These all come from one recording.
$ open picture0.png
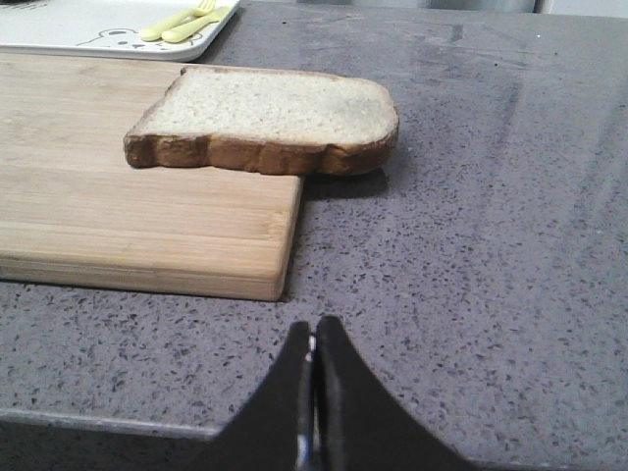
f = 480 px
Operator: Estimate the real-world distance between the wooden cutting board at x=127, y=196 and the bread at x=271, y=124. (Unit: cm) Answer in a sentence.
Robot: I'd say 8.3 centimeters.
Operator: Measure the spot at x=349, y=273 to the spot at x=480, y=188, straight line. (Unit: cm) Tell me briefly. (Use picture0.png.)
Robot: Close to 10.8 centimeters.
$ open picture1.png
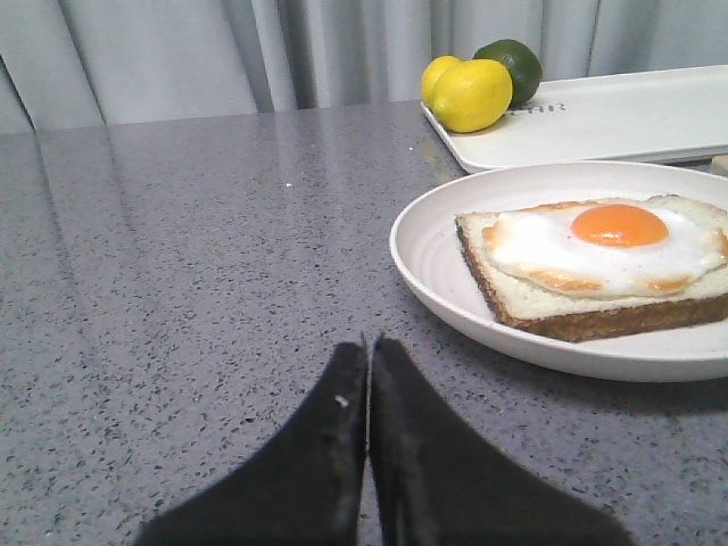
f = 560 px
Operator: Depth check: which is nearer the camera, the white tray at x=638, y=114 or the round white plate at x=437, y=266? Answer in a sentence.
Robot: The round white plate sits closer.
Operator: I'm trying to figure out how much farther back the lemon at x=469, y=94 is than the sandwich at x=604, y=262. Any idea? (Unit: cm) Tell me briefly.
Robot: by 25.0 centimeters
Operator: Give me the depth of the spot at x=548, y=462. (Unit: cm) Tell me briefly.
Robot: Somewhere near 18.1 centimeters.
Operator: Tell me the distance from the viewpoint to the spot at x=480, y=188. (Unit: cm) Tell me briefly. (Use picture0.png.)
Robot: Roughly 27.4 centimeters.
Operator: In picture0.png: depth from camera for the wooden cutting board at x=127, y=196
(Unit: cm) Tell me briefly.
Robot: Depth: 22.6 centimeters.
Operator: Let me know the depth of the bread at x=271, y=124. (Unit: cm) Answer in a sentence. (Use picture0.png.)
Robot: Its depth is about 25.8 centimeters.
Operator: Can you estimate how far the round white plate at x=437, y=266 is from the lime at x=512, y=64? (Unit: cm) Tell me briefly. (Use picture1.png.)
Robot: Close to 34.0 centimeters.
